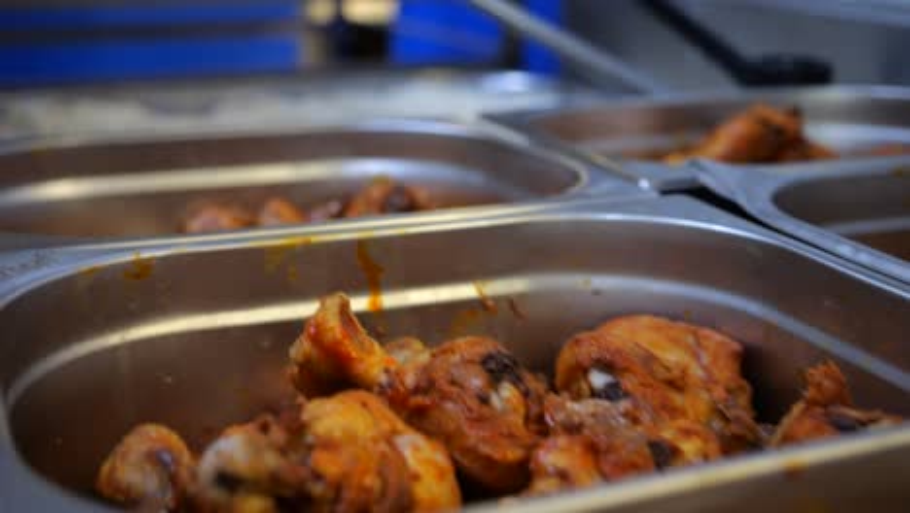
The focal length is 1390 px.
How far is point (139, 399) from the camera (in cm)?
58.8
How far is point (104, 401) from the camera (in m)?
0.58
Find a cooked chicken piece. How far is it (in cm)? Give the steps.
Location: (432, 391)
Opposite edges: (304, 331), (537, 440)
Apparent size = √((537 − 304)² + (440 − 331)²) = 257 px
Actual size ≈ 10.0 cm
Distance from the camera = focal length × actual size / apparent size = 1390 × 10.0 / 257 = 54.1 cm
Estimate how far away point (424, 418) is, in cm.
52.6
